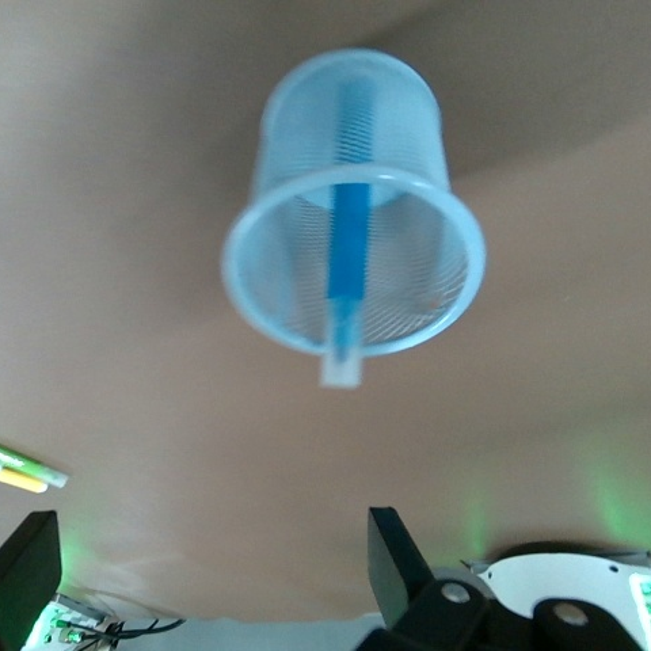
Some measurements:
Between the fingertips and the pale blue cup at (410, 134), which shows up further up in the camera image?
the pale blue cup at (410, 134)

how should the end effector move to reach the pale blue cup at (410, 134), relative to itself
7 cm right, 12 cm up, 3 cm forward

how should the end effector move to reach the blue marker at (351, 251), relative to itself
5 cm right, 8 cm up, 6 cm forward

